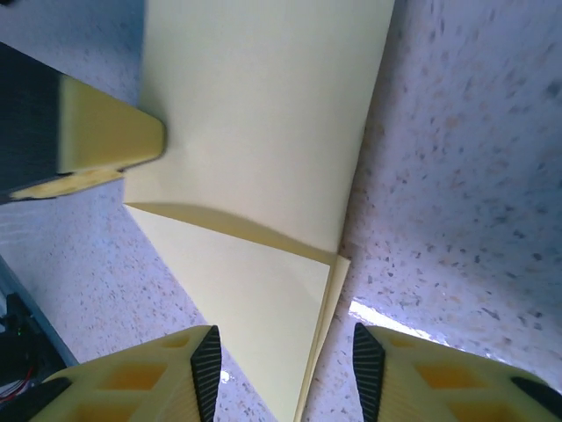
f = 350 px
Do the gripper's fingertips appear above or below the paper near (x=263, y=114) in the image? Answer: below
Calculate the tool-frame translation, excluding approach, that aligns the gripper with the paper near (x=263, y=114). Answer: 0.4 inches left, 1.9 inches up
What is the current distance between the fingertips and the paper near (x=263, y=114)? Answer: 3.4 inches
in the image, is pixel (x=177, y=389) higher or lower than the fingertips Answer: lower
